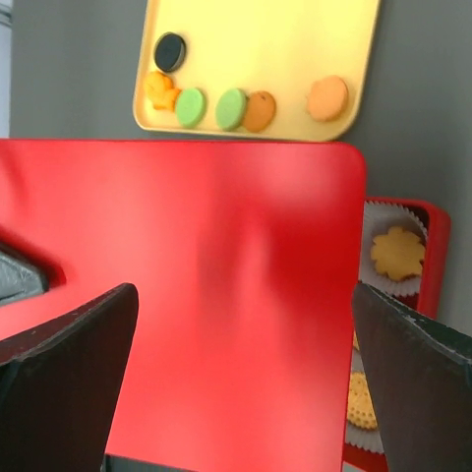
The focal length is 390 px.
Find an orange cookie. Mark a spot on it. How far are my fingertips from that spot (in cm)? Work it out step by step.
Where the fingertips would meet: at (244, 291), depth ≈ 14.9 cm
Orange cookie: at (261, 103), depth ≈ 39.4 cm
Forward = object depth - fingertip depth = 39.4 - 14.9 = 24.5 cm
Right of the fingertips ≈ 1.1 cm
Down from the fingertips ≈ -15.9 cm
Distance = sqrt(forward^2 + right^2 + down^2) = sqrt(24.5^2 + 1.1^2 + (-15.9)^2) = 29.2 cm
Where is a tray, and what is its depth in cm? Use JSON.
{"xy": [274, 46], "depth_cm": 39.4}
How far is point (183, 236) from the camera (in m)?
0.21
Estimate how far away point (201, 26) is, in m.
0.45
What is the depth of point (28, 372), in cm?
7.5
